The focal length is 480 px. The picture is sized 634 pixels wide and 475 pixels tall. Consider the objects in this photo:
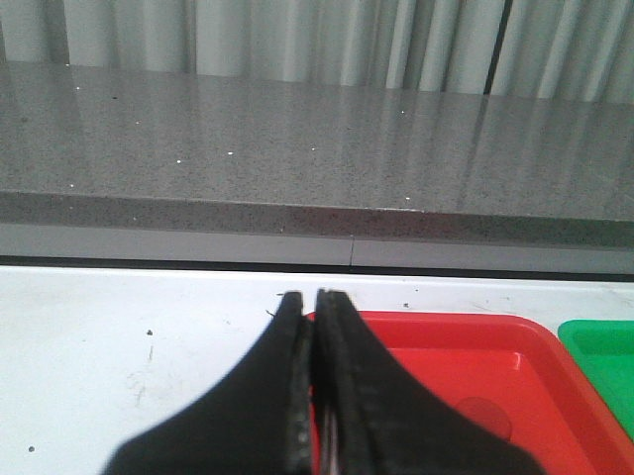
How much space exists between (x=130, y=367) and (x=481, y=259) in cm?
42.8

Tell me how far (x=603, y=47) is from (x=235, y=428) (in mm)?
1351

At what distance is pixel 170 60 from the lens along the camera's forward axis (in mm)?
1134

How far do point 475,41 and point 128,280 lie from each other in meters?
0.945

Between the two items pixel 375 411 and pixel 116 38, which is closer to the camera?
pixel 375 411

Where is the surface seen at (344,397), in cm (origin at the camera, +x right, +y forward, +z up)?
(0.4, 7.9, -2.9)

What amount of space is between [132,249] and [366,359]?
55.4 cm

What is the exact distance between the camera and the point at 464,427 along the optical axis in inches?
2.64

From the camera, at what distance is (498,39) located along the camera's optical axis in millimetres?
1153

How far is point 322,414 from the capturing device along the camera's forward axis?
99mm

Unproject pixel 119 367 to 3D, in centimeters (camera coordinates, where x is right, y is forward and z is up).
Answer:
(-18.3, 45.0, -14.0)

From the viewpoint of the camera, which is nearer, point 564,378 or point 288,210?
point 564,378

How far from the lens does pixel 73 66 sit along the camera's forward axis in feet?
3.608

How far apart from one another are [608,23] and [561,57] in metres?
0.125

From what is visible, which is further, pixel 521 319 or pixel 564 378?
pixel 521 319

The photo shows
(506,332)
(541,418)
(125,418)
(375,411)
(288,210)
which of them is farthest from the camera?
(288,210)

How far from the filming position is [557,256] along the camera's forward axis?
627 millimetres

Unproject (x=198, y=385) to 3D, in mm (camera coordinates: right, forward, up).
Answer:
(-107, 438, -153)

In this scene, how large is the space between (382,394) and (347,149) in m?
0.687

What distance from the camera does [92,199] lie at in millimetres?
547

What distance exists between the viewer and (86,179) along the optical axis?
0.578 meters

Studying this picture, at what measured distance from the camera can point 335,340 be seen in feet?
0.311

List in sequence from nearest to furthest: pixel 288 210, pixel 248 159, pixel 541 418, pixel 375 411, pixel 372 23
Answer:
pixel 375 411 < pixel 541 418 < pixel 288 210 < pixel 248 159 < pixel 372 23
